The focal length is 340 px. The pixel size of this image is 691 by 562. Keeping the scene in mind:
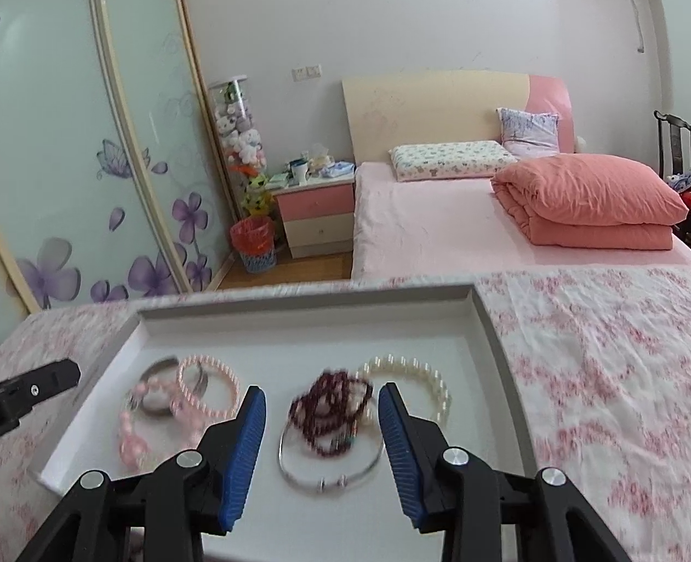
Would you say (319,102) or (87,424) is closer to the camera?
(87,424)

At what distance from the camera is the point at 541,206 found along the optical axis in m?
0.883

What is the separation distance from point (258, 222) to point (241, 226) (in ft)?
0.363

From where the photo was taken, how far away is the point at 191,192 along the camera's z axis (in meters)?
1.725

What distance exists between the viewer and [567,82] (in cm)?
162.0

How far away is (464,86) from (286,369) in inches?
81.62

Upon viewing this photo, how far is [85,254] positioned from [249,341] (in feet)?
3.678

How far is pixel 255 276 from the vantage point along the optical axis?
196.8 cm

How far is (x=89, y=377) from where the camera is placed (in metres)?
0.225

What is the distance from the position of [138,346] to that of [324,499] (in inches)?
9.77

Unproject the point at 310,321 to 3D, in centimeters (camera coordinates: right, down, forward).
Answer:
(-2.9, 3.4, 28.5)

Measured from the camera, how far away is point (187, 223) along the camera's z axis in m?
1.673

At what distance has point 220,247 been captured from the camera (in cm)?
204.4

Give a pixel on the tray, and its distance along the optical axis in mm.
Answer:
(469, 341), 245 mm

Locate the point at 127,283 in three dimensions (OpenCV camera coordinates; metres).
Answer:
(-0.906, -0.007, 1.207)

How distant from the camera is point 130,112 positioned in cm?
118.1

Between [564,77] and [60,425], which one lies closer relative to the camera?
[60,425]

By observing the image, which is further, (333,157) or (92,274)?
(333,157)
